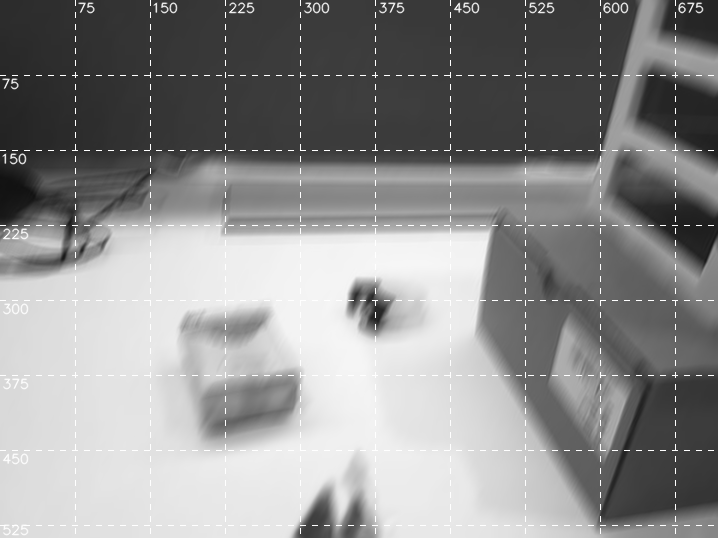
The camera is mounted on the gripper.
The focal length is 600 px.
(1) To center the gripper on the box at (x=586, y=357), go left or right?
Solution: Right
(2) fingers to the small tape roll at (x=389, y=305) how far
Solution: Approximately 32.5 cm
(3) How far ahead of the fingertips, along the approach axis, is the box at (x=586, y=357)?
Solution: Approximately 17.4 cm
